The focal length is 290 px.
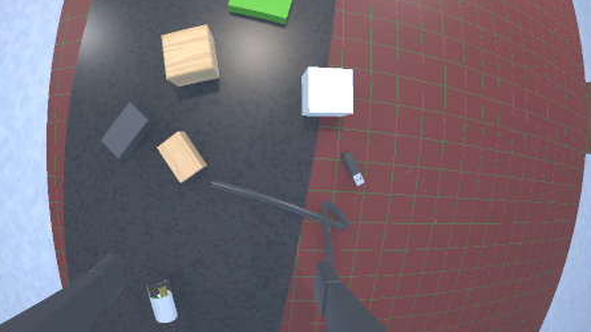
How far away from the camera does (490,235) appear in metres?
0.329

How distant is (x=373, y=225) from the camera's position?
303mm

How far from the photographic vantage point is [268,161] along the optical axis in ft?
0.923

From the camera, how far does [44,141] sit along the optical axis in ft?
3.098

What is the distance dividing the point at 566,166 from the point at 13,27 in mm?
2112

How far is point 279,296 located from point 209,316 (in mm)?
87

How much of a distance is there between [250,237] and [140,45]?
235 millimetres

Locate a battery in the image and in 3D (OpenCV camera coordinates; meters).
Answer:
(161, 298), at (-0.139, 0.138, 0.255)

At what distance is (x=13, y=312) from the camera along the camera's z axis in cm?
96.4

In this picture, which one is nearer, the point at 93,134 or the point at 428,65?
the point at 93,134

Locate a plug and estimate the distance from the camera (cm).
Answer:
(352, 167), 28.0 cm

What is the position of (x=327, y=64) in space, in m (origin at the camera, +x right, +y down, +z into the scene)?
(0.034, -0.103, 0.280)

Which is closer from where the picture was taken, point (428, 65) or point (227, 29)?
point (227, 29)

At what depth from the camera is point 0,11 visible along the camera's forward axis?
32.02 inches

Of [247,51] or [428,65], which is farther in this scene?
[428,65]

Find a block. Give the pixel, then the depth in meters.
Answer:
(181, 156), 0.247 meters

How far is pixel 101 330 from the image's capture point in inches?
10.75

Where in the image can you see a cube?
[327, 92]

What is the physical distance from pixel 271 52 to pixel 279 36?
0.019 m

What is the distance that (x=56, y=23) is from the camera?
89.7 centimetres

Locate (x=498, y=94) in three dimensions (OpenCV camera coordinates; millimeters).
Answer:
(272, -98, 311)
